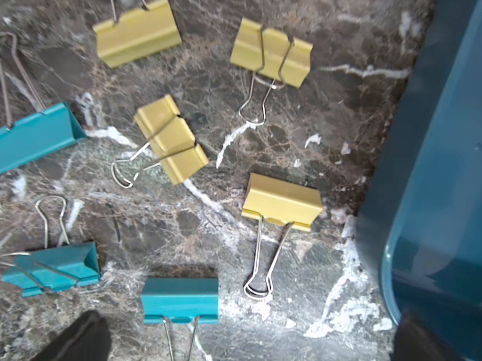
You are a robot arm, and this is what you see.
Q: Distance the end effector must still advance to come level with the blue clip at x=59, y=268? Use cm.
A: 8.2 centimeters
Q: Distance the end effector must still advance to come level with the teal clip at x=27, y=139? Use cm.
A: 11.4 centimeters
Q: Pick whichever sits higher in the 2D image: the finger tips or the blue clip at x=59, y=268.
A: The blue clip at x=59, y=268
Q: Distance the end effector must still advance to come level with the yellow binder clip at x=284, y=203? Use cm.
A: 11.1 centimeters
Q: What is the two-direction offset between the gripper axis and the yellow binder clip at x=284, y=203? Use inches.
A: Right 1.0 inches and down 1.5 inches
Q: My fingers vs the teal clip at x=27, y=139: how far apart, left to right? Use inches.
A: Left 5.3 inches
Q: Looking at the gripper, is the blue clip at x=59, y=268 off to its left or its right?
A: Left
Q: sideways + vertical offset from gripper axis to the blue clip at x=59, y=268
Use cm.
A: Left 11.7 centimeters and down 6.2 centimeters
